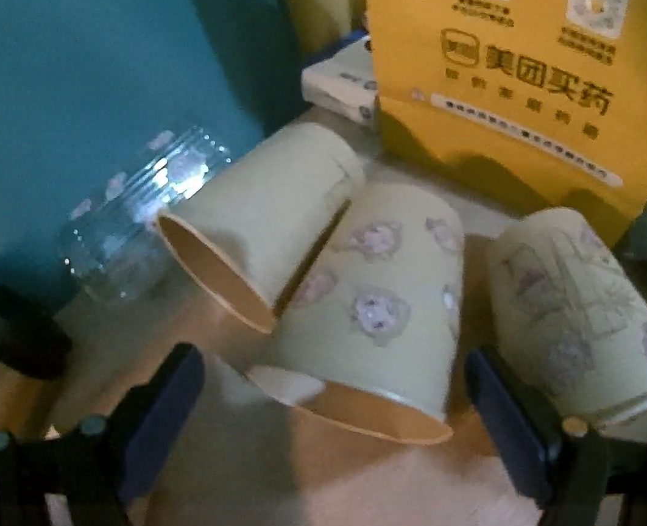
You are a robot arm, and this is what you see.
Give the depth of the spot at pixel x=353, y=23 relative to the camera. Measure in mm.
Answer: 237mm
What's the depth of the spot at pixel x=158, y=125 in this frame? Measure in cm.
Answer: 19.5cm
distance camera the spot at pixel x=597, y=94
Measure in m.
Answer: 0.099m
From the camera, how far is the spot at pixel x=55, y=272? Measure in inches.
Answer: 7.3in
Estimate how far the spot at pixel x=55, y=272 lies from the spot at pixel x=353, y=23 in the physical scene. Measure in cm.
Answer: 26.7cm
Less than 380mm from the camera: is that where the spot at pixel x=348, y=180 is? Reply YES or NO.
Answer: YES
